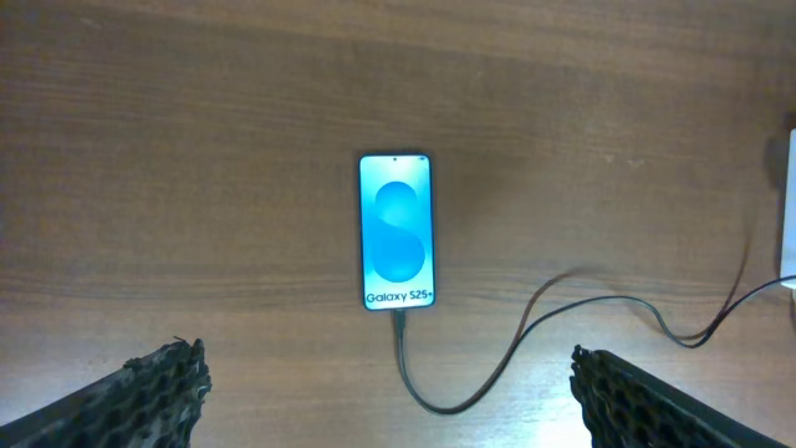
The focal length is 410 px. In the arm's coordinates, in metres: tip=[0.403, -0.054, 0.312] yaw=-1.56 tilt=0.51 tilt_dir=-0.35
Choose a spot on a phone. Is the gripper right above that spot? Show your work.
Phone: at (396, 204)
Going straight down, the gripper lands at: (335, 261)
Gap right in the image ≈ 0.060 m
Gap up in the image ≈ 0.059 m
Image right, in the arm's axes = (cos(yaw), sin(yaw)) = (cos(-1.56), sin(-1.56)) = (0.011, -1.000)
Image up, in the arm's axes = (-sin(yaw), cos(yaw)) = (1.000, 0.011)
Move = gap right × image right + gap up × image up = 0.060 × (0.011, -1.000) + 0.059 × (1.000, 0.011) = (0.060, -0.059) m
New position = tip + move = (0.403, -0.054) + (0.060, -0.059) = (0.463, -0.113) m
Length of the move = √(0.060² + (-0.059)²) = 0.084 m
Lined up (within 0.02 m)? 0.084 ≥ 0.02, so no
